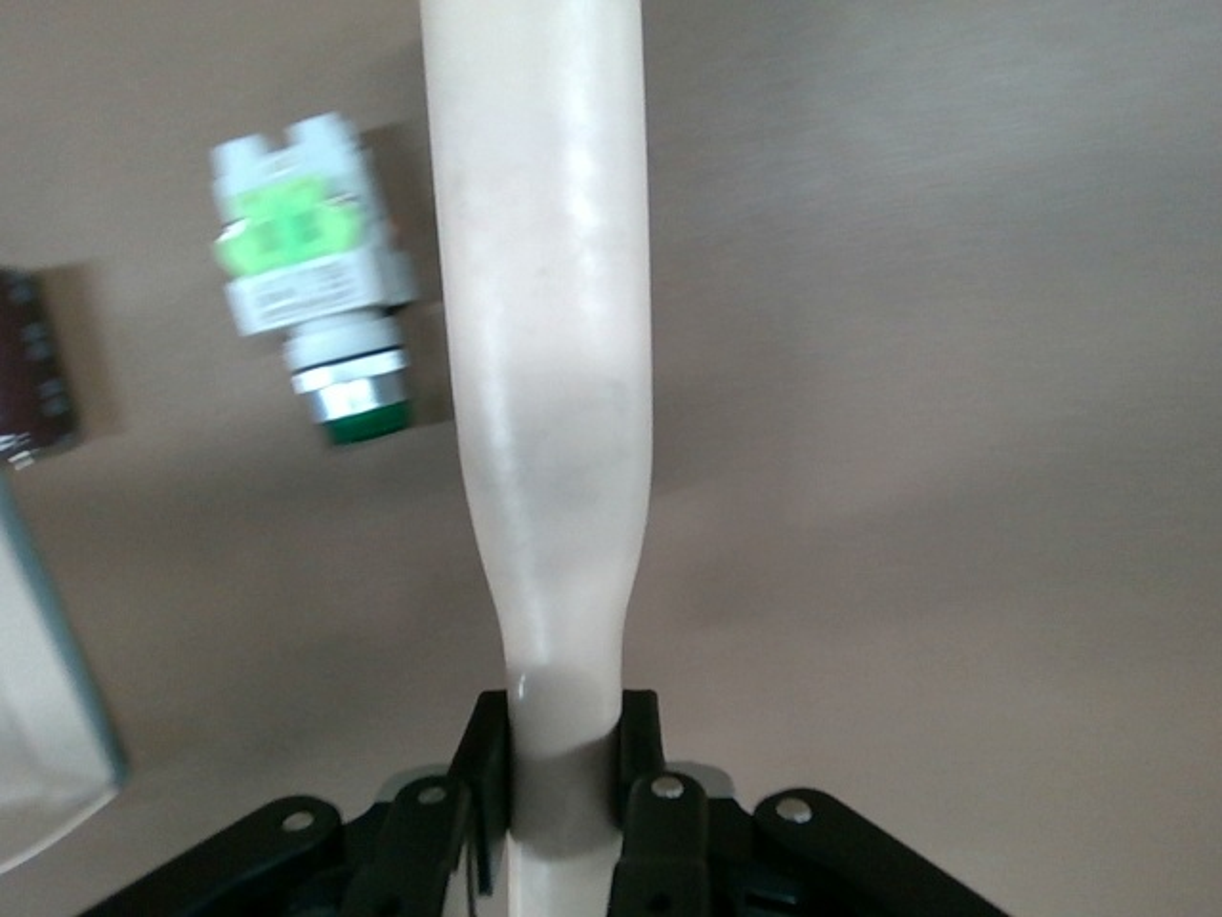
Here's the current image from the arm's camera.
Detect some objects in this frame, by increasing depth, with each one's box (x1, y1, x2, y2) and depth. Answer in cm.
1. dark brown cylindrical capacitor: [0, 269, 76, 466]; 20.0 cm
2. clear plastic container: [0, 478, 124, 871]; 23.9 cm

